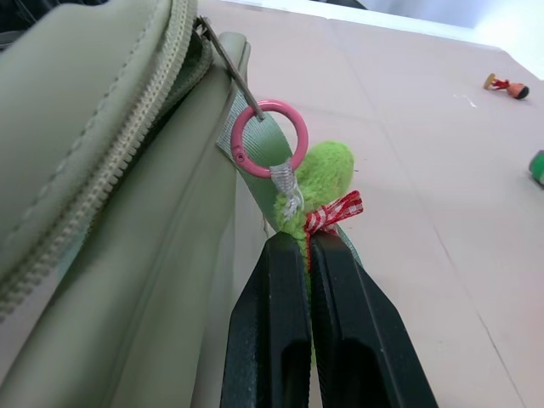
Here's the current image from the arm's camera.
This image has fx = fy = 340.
Q1. ok so point (474, 348) and the green plush keychain at (322, 183), which one is further away from the camera in this shot
A1. Point (474, 348) lies farther out.

Q2. depth check: point (467, 90) vs point (407, 176), which is farther
A2. Point (467, 90).

Q3. Find the distance between point (411, 172) and the camera.
A3. 34.5 cm or so.

Q4. Using depth, how far is point (407, 176) from the green plush keychain at (322, 183)?
A4. It comes to 27.8 cm.

